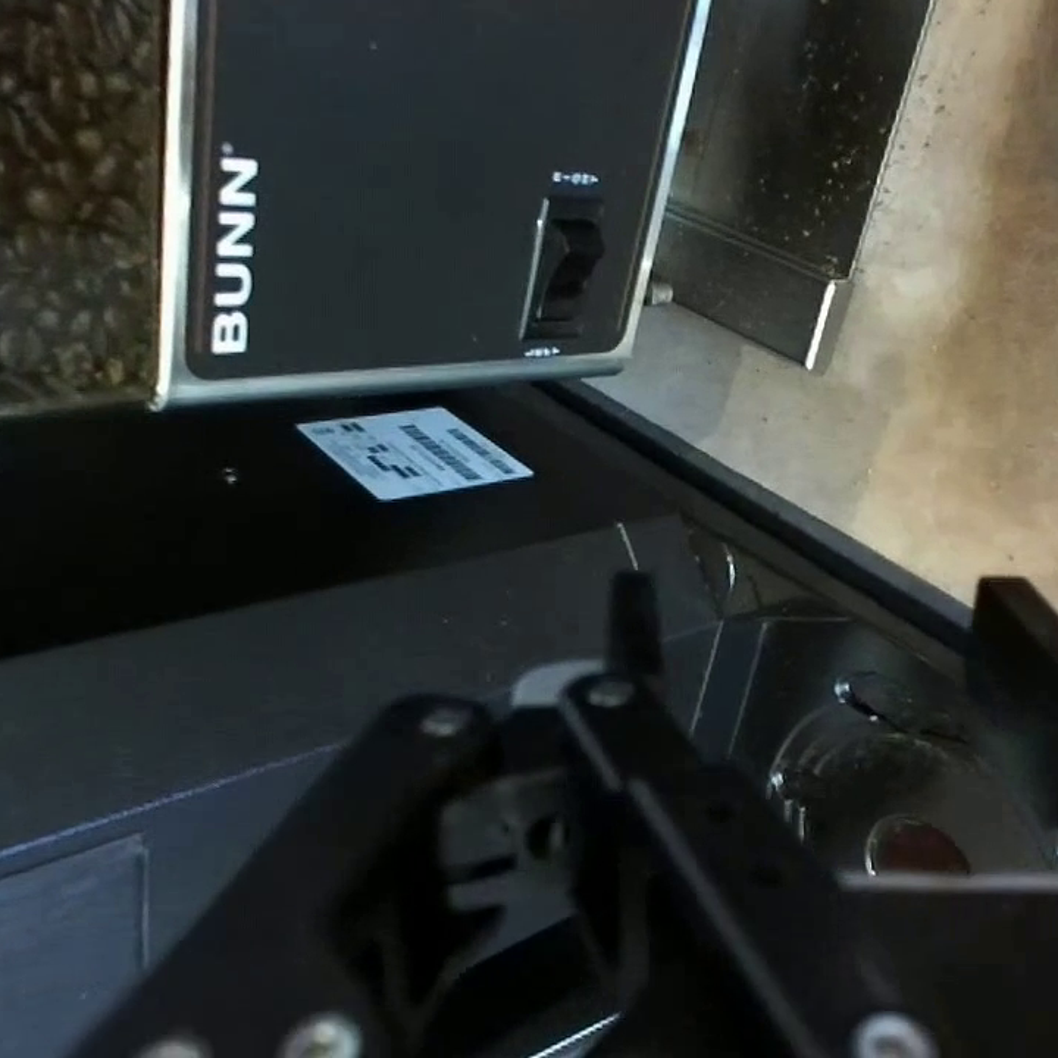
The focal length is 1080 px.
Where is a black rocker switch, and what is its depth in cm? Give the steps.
Position in the image: (570, 252)
Edges: (555, 339), (577, 199)
Span in the image = sqrt((577 - 555)**2 + (339 - 199)**2) = 142 px
Physical span ~ 4.2 cm
Distance = focal length * physical span / span in the image = 1080 * 4.2 / 142 = 31.9 cm
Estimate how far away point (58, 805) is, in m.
0.29
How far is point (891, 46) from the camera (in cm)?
39.9
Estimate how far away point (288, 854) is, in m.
0.10
